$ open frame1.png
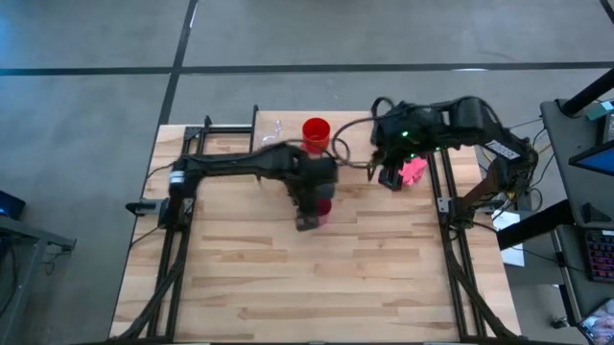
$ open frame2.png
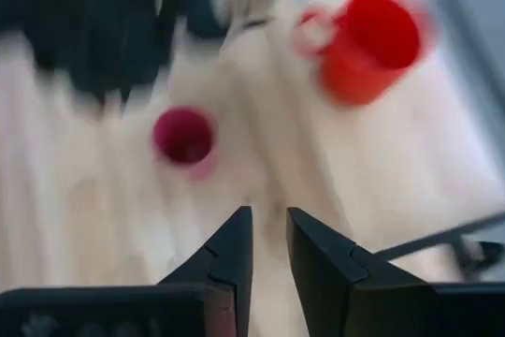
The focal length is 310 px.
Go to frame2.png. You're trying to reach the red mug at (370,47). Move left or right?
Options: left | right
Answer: right
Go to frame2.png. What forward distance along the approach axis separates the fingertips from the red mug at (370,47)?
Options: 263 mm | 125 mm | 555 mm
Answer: 263 mm
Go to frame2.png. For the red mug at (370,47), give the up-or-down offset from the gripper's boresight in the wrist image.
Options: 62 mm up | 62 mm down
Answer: 62 mm up
